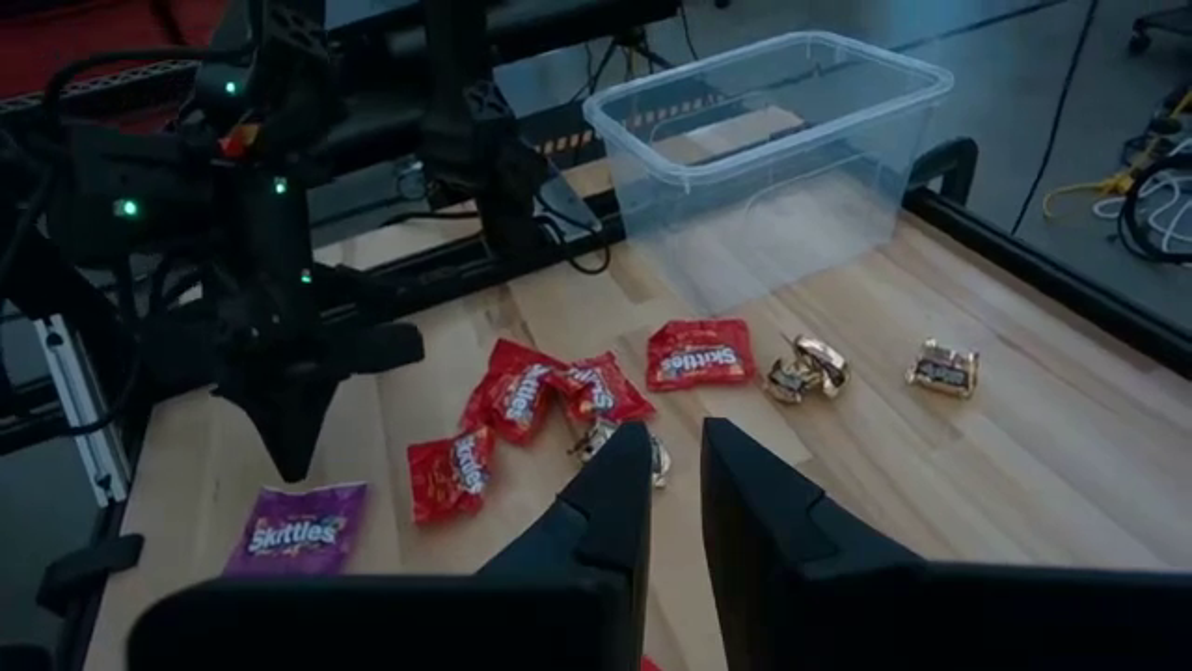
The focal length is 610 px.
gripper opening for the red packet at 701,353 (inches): 3.2
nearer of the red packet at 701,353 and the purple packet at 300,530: purple packet
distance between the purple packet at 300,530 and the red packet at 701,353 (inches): 12.2
